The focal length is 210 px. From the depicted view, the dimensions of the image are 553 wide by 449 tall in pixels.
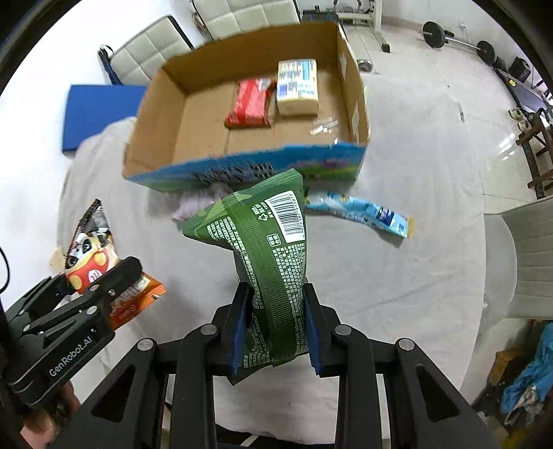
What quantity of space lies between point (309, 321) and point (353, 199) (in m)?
0.227

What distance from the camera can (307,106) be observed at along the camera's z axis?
0.302 metres

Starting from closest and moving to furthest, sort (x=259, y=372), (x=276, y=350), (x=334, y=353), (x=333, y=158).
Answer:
(x=334, y=353)
(x=276, y=350)
(x=333, y=158)
(x=259, y=372)

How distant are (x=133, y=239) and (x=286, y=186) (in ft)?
1.324

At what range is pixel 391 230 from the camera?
0.882ft

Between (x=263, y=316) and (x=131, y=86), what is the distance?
109.7 cm

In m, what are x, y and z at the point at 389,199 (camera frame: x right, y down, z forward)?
(0.168, -0.046, 0.289)

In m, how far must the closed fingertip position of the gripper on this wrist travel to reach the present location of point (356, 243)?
0.199

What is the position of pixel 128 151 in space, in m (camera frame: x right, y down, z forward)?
(-0.245, -0.130, 0.266)

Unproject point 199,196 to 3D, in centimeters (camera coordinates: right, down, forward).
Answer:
(-12.1, -5.3, 31.0)

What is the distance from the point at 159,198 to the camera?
0.369 meters

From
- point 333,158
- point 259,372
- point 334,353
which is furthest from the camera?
point 259,372

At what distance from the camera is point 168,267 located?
0.348 meters

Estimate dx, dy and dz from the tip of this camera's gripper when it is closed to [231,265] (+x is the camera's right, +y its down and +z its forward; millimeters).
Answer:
(-74, 19, 196)

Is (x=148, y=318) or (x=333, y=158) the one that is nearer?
(x=333, y=158)

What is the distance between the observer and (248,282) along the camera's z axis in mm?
110

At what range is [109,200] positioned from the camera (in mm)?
407

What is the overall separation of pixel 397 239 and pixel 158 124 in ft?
1.528

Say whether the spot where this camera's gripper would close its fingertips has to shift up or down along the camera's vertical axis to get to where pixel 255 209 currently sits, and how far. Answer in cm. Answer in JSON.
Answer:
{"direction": "up", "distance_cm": 4.7}

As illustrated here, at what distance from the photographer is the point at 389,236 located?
0.928ft

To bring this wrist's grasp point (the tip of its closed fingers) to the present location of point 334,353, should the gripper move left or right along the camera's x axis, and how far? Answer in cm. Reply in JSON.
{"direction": "right", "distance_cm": 2.0}

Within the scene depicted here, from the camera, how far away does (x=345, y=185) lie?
0.305 metres

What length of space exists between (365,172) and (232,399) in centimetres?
45.7

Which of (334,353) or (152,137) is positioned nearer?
(334,353)

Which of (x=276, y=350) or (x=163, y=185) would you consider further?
(x=163, y=185)

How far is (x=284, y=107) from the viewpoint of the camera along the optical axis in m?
0.313

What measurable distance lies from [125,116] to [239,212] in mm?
965
